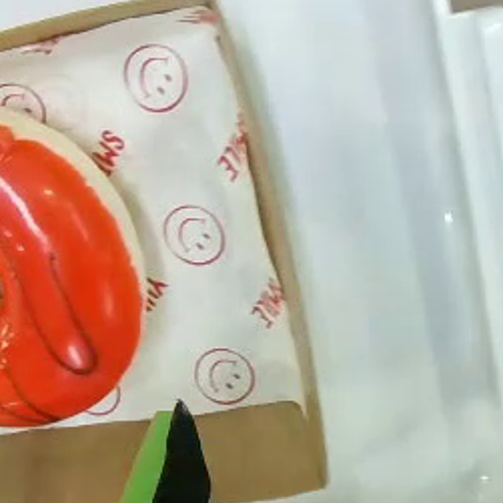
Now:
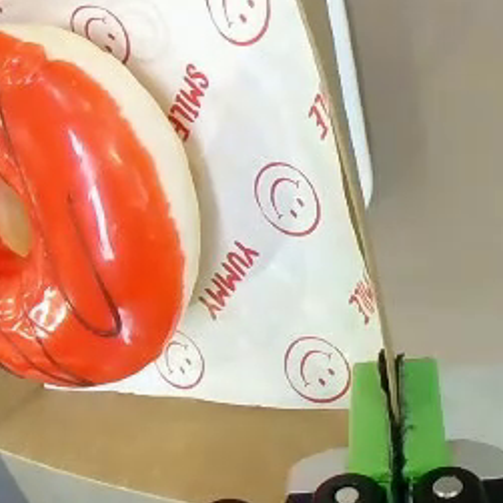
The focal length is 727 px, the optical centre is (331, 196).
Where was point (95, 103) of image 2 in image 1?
moved
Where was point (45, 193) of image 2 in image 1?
moved
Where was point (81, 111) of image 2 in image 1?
moved
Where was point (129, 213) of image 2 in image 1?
moved
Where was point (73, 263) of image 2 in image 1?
moved
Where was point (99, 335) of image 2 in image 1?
moved
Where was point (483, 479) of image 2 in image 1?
on the gripper
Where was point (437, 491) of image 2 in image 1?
on the gripper
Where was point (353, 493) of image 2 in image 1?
on the gripper
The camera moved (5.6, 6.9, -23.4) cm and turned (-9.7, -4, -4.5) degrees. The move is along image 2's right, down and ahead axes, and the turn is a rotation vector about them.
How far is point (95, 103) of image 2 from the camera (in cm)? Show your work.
In image 1: it moved, so can't triangulate
Depth ≈ 14.0 cm
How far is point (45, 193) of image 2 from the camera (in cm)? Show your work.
In image 1: it moved, so can't triangulate
Depth ≈ 14.2 cm
